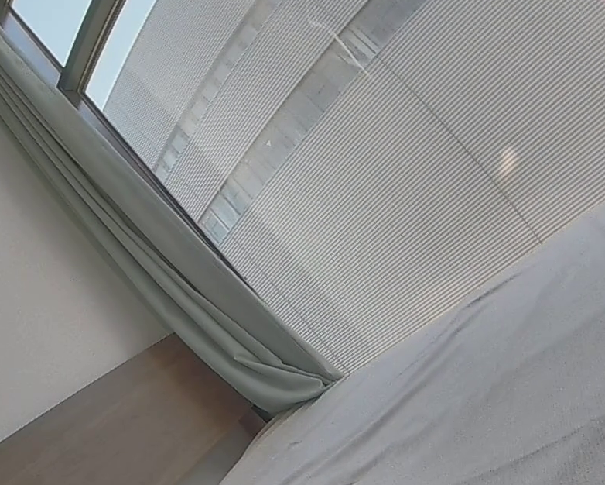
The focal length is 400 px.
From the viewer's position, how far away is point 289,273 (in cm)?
134.5

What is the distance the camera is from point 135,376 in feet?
3.77

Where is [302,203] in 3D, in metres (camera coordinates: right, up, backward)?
(0.001, 0.123, -1.279)

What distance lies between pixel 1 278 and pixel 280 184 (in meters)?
0.97

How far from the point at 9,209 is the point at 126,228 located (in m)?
0.51

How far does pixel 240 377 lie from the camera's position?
3.958 feet

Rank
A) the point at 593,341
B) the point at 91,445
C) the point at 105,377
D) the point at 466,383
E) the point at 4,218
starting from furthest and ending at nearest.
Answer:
the point at 4,218 > the point at 105,377 > the point at 91,445 > the point at 466,383 > the point at 593,341

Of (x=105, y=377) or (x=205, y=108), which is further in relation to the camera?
(x=205, y=108)

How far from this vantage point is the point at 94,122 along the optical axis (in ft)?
5.10

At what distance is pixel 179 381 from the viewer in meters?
1.23

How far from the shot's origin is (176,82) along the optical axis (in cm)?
140.3

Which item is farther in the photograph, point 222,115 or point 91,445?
point 222,115

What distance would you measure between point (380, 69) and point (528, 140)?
433 mm

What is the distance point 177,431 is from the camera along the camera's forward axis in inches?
43.30

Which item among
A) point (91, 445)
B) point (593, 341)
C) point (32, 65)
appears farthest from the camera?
point (32, 65)

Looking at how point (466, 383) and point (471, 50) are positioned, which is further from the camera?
point (471, 50)

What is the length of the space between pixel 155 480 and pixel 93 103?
58.45 inches

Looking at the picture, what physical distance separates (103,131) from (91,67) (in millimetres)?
320

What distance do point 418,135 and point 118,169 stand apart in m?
0.97

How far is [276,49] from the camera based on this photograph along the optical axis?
121.7 centimetres

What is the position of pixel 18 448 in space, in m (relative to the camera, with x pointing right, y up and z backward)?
(-0.736, -0.483, -0.795)

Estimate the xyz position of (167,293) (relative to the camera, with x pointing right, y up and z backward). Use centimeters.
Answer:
(-44.7, -15.6, -128.7)

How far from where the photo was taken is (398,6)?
1036 mm
